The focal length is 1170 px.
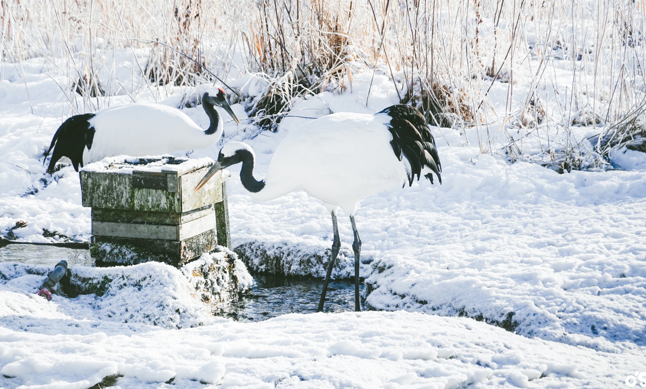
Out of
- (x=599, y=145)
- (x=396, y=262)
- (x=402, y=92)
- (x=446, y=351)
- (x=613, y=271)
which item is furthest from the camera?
(x=402, y=92)

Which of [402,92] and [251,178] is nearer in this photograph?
[251,178]

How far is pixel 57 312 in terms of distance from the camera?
631 centimetres

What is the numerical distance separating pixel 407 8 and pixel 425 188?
187 cm

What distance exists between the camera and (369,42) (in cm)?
1497

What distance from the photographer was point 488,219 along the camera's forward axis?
9.60 meters

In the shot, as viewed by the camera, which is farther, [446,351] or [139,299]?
[139,299]

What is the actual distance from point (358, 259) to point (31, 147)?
5938mm

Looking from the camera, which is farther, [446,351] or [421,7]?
[421,7]

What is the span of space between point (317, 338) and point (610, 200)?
524 cm

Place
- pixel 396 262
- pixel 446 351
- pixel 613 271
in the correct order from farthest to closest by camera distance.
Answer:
pixel 396 262 > pixel 613 271 > pixel 446 351

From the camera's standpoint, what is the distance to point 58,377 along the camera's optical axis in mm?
4111

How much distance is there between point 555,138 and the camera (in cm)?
1240

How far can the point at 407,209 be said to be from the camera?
10443mm

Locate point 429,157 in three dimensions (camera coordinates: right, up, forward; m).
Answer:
(0.76, 0.27, 8.33)

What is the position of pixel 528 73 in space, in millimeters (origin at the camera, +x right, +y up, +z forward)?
(2732, 1617, 15551)

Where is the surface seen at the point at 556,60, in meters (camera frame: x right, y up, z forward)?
(3.78, 2.17, 18.90)

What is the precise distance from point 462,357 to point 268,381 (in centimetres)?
92

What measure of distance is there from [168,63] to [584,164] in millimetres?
6310

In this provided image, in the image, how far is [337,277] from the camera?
29.7ft

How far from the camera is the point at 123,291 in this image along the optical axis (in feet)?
22.5

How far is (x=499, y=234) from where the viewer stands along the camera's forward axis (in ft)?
28.8

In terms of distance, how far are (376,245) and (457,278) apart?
2150mm
